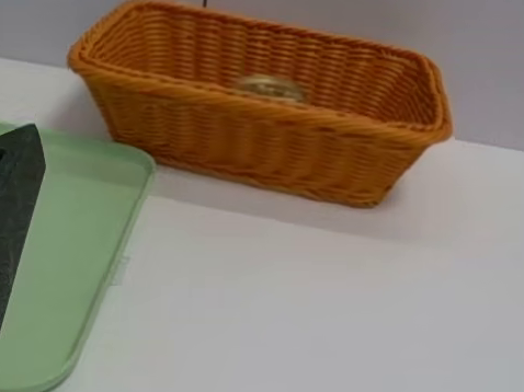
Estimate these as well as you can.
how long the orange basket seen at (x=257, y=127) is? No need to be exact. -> 27 cm
